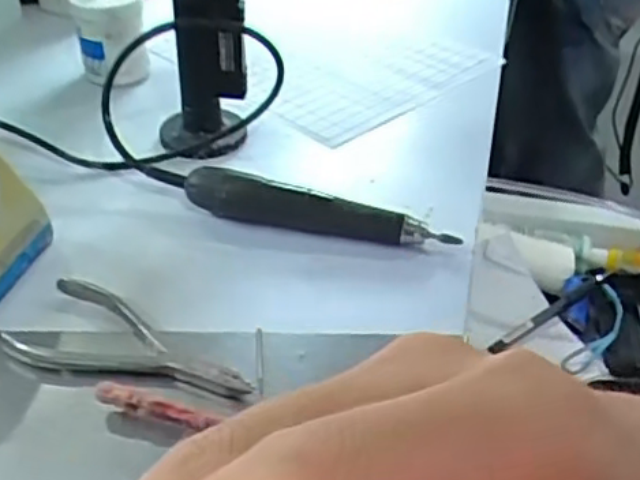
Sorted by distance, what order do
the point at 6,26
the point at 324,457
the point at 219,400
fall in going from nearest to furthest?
1. the point at 324,457
2. the point at 219,400
3. the point at 6,26

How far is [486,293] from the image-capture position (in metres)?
0.624

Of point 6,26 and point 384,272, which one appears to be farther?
point 6,26

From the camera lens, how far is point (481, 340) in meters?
0.609

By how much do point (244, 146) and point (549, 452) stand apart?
19.61 inches

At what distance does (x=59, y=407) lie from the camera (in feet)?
1.226

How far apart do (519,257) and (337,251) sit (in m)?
0.248

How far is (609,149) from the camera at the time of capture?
1.567 meters

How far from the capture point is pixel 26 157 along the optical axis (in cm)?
57.1

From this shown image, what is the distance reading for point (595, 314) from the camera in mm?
640

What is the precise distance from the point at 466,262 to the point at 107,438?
0.736ft

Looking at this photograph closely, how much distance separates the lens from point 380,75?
0.656 meters

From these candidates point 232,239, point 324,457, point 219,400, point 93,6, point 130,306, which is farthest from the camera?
point 93,6

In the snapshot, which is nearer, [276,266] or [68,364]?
[68,364]

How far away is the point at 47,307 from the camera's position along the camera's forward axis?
44.0 cm

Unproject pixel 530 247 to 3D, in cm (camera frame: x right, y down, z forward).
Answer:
(18.2, 0.7, 67.8)

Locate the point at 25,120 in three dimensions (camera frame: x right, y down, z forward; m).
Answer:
(-0.268, -0.109, 0.734)

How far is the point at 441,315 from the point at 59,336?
0.208 m

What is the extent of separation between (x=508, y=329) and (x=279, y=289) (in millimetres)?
238

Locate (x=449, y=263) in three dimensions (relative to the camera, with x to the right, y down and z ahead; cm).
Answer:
(7.7, 1.4, 46.5)

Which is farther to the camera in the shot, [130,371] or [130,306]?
[130,306]

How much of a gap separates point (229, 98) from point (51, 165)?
0.133m

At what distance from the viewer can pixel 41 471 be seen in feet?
1.155
